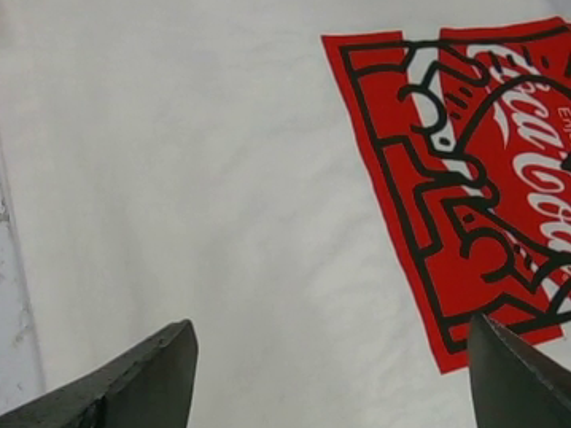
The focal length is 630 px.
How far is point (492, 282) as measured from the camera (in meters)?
0.412

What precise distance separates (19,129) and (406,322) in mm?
259

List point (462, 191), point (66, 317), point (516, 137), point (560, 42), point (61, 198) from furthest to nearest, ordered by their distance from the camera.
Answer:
point (560, 42)
point (516, 137)
point (462, 191)
point (61, 198)
point (66, 317)

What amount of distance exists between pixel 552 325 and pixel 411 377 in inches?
4.58

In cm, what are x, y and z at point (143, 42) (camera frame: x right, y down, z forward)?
(-9.2, -11.2, 42.6)

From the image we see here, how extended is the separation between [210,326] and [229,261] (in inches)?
1.64

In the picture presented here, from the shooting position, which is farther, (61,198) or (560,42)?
(560,42)

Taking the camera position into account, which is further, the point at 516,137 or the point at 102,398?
the point at 516,137

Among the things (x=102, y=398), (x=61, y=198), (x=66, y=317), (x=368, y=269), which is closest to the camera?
(x=102, y=398)

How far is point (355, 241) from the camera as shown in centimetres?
40.1

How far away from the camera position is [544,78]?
0.508 metres

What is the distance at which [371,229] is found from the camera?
1.337 ft

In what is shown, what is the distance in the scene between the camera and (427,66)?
0.480 meters

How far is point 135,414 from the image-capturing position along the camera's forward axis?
0.105 m

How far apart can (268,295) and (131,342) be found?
0.082m

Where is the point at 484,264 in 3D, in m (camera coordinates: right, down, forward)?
(0.136, 0.035, 0.416)

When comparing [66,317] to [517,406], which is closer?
[517,406]

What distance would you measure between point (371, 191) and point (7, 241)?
223 mm

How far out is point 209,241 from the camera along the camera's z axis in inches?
14.86

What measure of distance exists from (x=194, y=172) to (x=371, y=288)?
0.132m

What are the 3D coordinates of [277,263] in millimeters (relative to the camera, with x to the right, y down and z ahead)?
(-4, 31, 382)

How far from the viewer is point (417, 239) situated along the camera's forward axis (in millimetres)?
413

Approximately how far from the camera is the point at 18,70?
395mm
